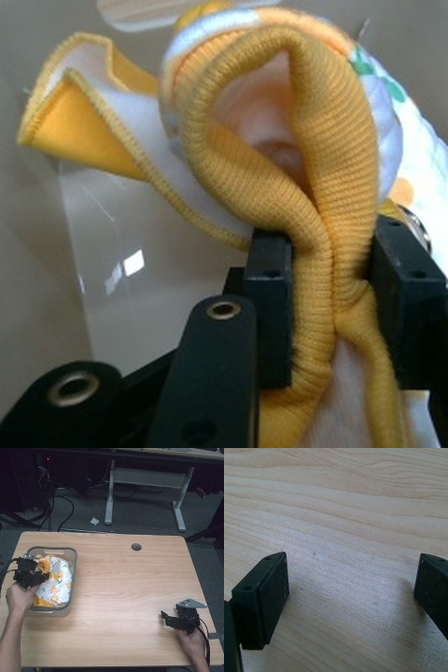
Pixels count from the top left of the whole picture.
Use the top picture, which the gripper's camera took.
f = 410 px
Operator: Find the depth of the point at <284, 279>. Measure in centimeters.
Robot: Looks like 7.4 centimeters.
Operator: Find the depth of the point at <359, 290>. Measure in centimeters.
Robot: Looks like 9.0 centimeters.
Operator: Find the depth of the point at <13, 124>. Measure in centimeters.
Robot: Looks like 17.9 centimeters.
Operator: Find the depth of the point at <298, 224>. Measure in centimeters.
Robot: Looks like 8.7 centimeters.
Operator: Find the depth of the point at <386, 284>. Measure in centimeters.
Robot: Looks like 7.8 centimeters.
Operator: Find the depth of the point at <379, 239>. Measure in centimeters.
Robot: Looks like 8.5 centimeters.
